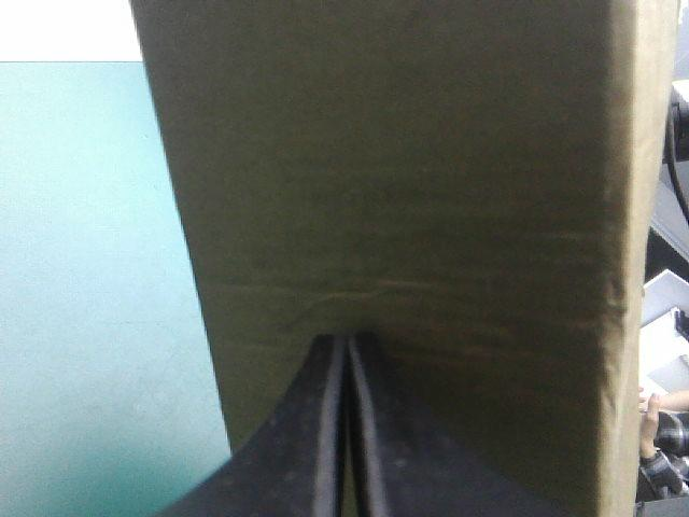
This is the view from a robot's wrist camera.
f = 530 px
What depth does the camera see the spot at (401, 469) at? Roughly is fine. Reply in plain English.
About 7cm from the camera.
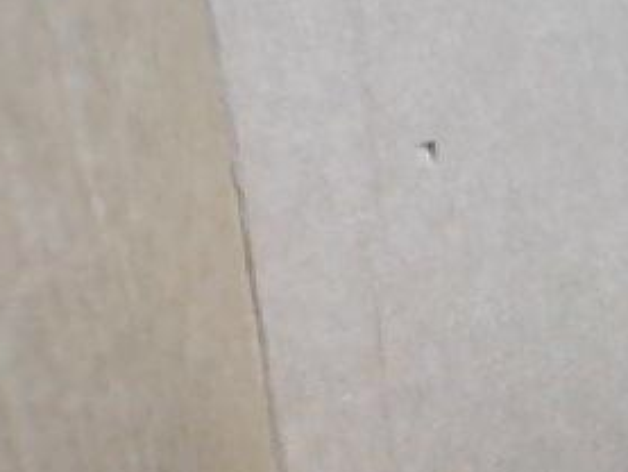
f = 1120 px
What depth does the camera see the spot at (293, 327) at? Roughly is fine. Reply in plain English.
About 18cm from the camera.
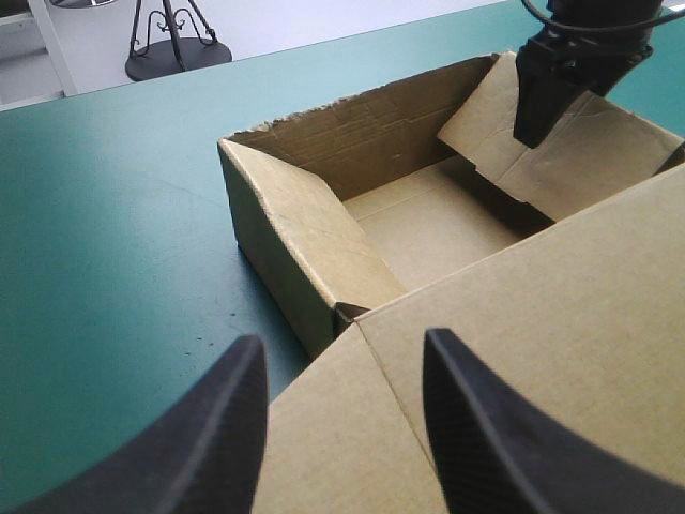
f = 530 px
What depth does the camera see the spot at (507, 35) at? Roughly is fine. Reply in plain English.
About 76cm from the camera.
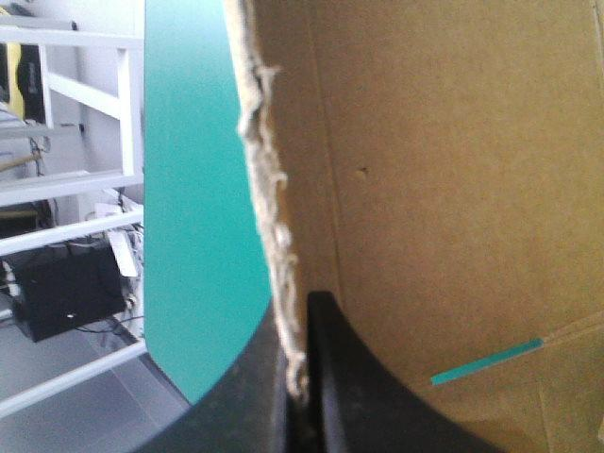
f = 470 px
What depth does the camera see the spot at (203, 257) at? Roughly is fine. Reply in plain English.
About 54cm from the camera.
